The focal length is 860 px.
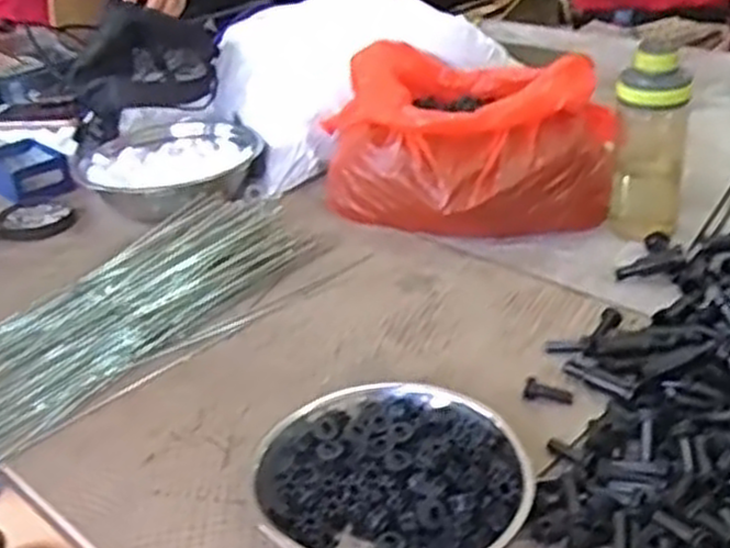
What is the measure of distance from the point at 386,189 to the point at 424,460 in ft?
1.276

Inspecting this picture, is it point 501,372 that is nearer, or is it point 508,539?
point 508,539

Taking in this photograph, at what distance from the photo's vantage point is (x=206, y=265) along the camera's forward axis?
2.812ft

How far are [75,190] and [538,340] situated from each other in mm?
667

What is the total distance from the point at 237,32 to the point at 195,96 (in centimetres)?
18.9

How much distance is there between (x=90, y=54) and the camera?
1.128m

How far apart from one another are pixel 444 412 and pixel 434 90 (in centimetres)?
53.6

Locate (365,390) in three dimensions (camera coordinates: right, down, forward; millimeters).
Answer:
(0, 89, 661)

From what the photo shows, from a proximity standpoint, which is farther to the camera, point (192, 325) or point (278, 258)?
point (278, 258)

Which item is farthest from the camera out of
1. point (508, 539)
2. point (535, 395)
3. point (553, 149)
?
point (553, 149)

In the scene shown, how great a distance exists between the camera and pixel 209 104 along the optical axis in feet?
3.957

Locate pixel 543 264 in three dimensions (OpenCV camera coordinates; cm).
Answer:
(18.2, -1.0, 87.8)

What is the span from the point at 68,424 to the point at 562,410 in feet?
1.310

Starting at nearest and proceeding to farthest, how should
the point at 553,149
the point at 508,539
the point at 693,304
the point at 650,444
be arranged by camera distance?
the point at 508,539 → the point at 650,444 → the point at 693,304 → the point at 553,149

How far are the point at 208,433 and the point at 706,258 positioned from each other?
50.8 centimetres

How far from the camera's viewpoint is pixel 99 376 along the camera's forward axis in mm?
748

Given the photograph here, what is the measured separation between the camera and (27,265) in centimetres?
97.9

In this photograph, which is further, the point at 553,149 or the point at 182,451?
the point at 553,149

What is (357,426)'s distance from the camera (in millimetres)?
635

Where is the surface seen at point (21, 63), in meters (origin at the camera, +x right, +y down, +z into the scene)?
(-0.597, -0.366, 1.500)

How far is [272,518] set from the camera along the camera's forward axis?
0.573 metres

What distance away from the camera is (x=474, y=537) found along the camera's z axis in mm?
535

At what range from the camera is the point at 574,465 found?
1.978 ft
